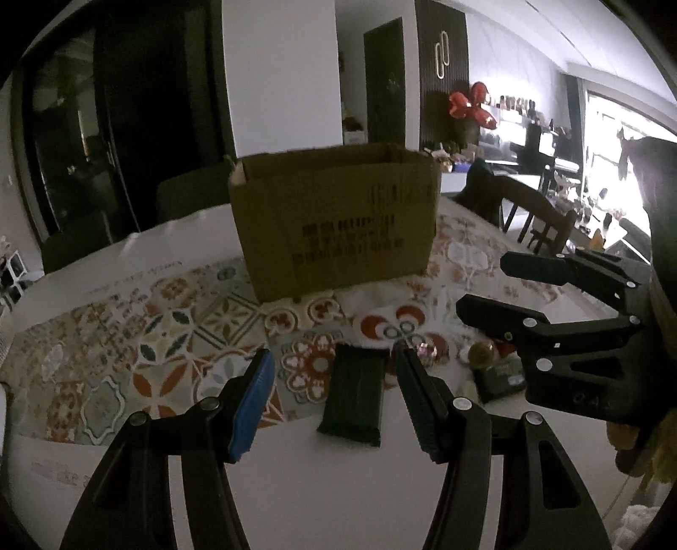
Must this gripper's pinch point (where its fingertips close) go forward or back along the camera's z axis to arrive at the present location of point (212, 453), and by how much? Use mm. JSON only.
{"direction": "back", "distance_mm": 78}

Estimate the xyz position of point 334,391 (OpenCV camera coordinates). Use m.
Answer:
(0.000, 0.088, 0.209)

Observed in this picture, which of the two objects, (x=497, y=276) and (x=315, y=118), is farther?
(x=315, y=118)

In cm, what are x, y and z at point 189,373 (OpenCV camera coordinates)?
(-15.3, 9.0, 23.3)

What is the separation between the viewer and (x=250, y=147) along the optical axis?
1.163 meters

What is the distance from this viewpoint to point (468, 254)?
376 millimetres

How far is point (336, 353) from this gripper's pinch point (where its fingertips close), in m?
0.113

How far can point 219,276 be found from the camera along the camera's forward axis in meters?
0.365

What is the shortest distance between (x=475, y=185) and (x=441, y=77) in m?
2.145

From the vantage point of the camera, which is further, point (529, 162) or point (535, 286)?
point (529, 162)

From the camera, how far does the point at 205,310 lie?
0.308m

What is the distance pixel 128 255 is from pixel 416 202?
60.1cm

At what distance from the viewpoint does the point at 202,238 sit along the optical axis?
0.472 metres

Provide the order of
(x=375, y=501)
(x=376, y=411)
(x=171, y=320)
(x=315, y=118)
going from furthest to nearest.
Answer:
(x=315, y=118) → (x=171, y=320) → (x=376, y=411) → (x=375, y=501)

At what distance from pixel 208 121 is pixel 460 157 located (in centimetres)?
220.4

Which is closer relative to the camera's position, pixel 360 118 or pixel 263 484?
pixel 263 484

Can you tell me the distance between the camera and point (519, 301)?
0.938 feet

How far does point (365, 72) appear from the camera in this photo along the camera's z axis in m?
2.536

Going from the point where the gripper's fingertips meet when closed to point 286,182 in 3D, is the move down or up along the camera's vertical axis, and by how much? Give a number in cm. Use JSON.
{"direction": "up", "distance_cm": 13.2}

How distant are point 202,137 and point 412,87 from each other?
2.047 m

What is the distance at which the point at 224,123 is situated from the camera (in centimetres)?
103.2

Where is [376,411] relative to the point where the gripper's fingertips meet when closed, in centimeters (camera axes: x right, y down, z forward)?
(3.3, 6.4, 6.0)

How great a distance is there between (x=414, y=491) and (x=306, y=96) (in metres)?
1.509

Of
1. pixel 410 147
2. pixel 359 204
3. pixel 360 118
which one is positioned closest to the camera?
pixel 359 204

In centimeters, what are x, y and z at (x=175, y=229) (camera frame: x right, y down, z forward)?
(-38.3, -13.9, 52.9)

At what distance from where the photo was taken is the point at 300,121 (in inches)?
46.05

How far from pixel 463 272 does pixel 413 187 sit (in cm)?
15.8
